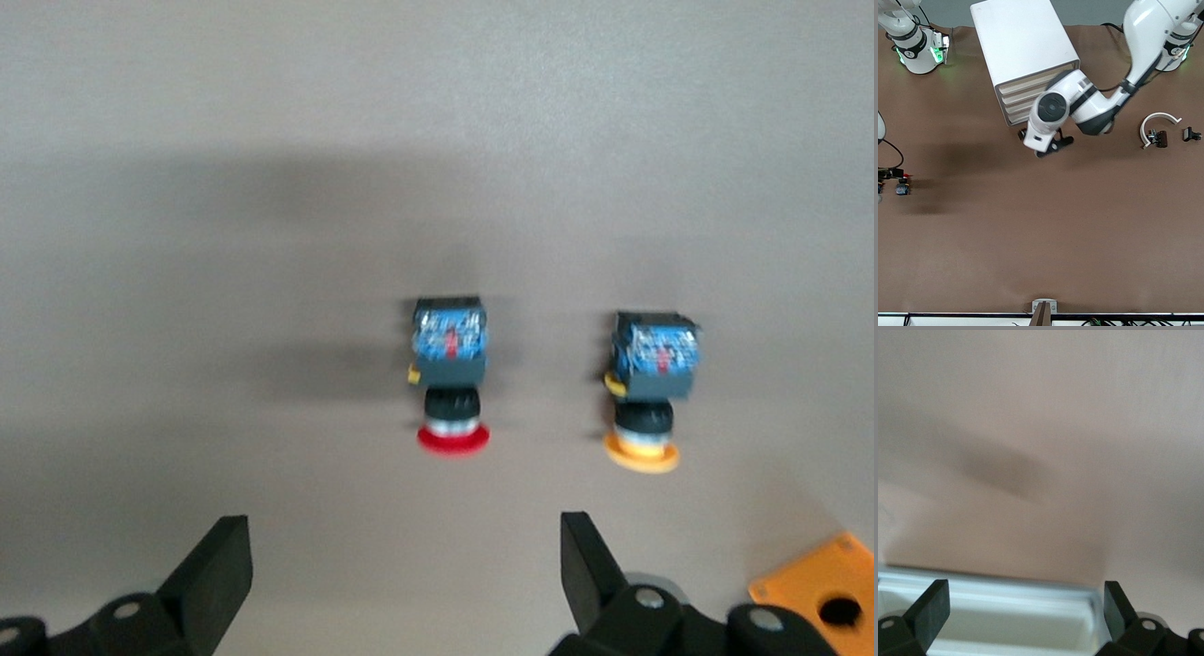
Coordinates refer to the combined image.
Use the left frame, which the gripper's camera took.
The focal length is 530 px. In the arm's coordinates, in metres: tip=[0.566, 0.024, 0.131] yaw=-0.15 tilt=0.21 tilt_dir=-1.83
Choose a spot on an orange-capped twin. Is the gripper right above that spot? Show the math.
Orange-capped twin: pixel (650, 391)
Where the gripper would land: (419, 386)
Offset right in the picture ≈ 0.113 m
Offset up in the picture ≈ -0.005 m
Picture right, in the arm's axes = (cos(yaw), sin(yaw)) = (cos(-0.15), sin(-0.15)) = (0.989, -0.149)
Picture up, in the arm's axes = (-sin(yaw), cos(yaw)) = (0.149, 0.989)
Move = offset right · picture right + offset up · picture up = 0.113 · (0.989, -0.149) + (-0.005) · (0.149, 0.989) = (0.111, -0.022) m
Target = tip + move = (0.566, 0.024) + (0.111, -0.022) = (0.677, 0.002) m
Distance to move = √(0.111² + (-0.022)²) = 0.113 m
Lined up (within 0.02 m)? 0.113 ≥ 0.02, so no
